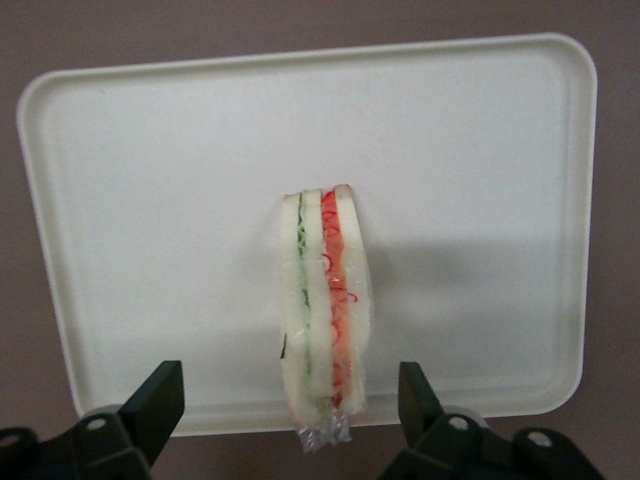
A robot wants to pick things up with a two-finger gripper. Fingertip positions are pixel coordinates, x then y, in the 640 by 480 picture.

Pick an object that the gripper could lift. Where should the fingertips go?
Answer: [[266, 321], [386, 314]]

